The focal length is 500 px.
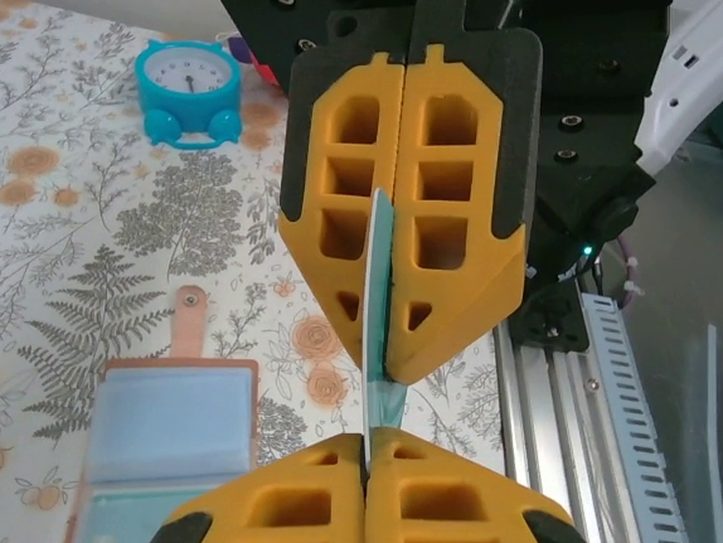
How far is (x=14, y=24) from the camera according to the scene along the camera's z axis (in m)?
0.553

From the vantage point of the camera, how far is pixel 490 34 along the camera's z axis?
3.77 inches

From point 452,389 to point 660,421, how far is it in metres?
0.180

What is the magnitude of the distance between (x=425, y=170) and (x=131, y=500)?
0.933ft

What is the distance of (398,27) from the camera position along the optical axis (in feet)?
0.347

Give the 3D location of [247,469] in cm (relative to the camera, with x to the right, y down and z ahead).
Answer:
(-7.3, 12.7, 31.5)

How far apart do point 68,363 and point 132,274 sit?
0.083 metres

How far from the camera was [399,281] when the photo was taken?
0.099 meters

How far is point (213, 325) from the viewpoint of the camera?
0.377 meters

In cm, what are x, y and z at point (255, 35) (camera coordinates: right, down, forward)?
(-2.8, -6.1, 12.8)

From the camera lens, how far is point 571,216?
1.249ft

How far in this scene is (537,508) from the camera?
6.3 centimetres

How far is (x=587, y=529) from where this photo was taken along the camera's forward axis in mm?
340

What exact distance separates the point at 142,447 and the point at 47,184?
0.262 meters

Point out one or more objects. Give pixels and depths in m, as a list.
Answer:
- card holder (185, 371): 0.336 m
- floral table (72, 234): 0.400 m

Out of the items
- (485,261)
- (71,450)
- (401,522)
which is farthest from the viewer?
(71,450)

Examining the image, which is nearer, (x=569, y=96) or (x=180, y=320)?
(x=569, y=96)

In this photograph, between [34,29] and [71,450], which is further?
[34,29]
